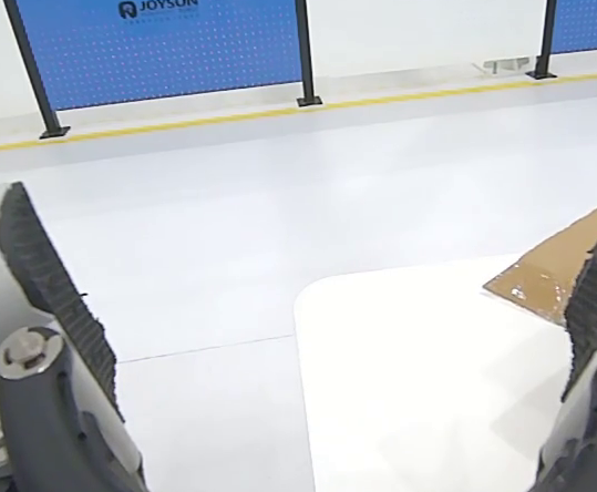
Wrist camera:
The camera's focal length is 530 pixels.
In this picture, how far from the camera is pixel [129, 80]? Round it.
Around 2.7 m
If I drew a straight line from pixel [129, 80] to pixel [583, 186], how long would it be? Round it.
Around 2.2 m
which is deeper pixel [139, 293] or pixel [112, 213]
Pixel [112, 213]
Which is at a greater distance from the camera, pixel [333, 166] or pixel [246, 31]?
Pixel [246, 31]
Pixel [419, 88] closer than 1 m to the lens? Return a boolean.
False
